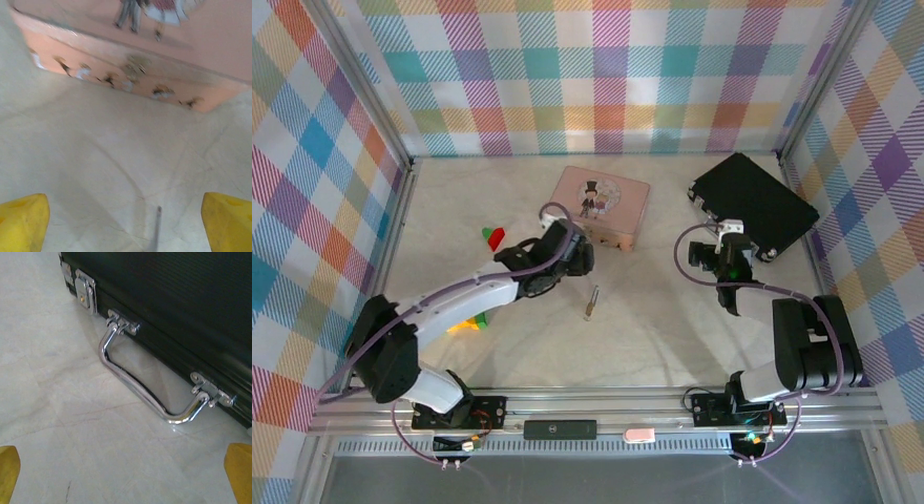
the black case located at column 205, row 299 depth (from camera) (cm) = 15
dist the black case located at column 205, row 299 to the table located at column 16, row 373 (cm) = 17
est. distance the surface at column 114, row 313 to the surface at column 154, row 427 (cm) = 10
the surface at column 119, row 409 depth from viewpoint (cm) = 17
